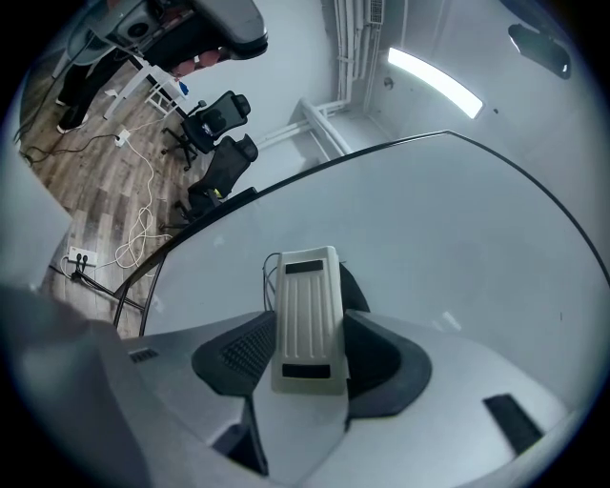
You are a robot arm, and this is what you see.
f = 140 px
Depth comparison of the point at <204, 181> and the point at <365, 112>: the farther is the point at <365, 112>.
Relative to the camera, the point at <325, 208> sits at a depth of 0.203 m.
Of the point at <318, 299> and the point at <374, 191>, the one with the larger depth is the point at <374, 191>.
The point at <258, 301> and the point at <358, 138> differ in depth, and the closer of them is the point at <258, 301>.
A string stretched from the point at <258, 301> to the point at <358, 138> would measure 2.771 m.
